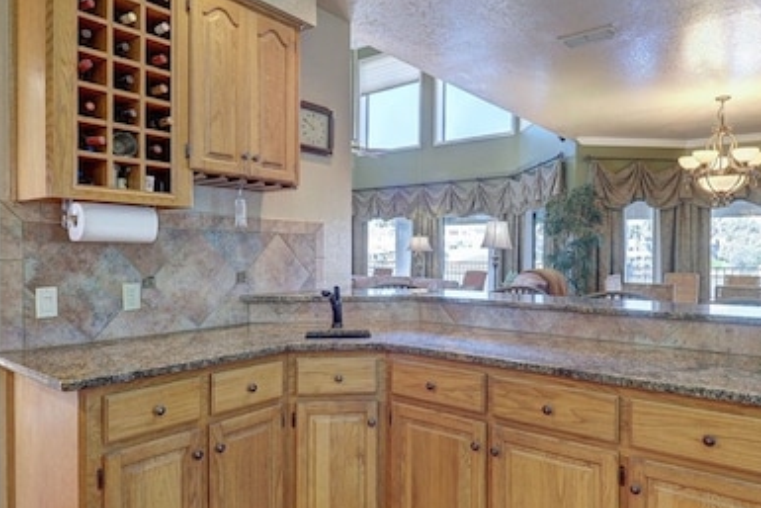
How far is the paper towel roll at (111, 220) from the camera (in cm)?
200.5
